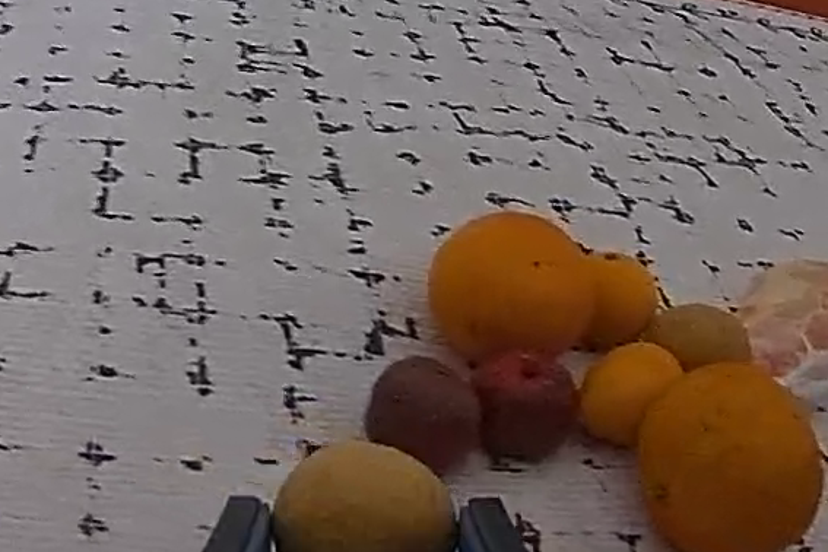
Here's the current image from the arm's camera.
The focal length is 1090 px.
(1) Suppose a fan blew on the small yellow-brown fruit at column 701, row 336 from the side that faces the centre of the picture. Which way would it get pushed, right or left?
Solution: Right.
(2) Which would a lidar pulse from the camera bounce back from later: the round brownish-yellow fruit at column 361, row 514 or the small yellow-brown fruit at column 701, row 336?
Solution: The small yellow-brown fruit.
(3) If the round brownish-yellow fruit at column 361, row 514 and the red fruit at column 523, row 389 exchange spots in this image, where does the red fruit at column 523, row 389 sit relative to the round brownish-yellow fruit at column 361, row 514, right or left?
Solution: Left.
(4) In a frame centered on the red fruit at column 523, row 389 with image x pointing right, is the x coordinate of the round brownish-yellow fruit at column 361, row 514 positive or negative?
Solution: Negative.
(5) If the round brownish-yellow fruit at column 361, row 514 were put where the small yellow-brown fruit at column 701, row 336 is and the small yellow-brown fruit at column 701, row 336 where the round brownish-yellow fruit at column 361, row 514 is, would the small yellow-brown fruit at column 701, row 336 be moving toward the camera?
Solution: Yes.
